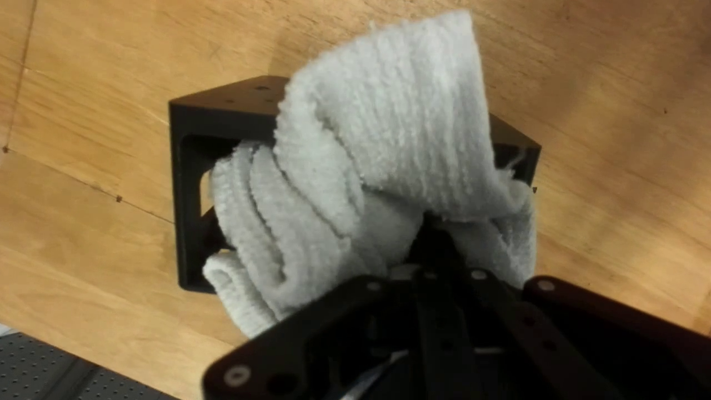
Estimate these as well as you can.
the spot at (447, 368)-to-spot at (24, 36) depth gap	19.5cm
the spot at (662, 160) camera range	27.8cm
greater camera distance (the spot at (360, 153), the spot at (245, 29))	The spot at (245, 29)
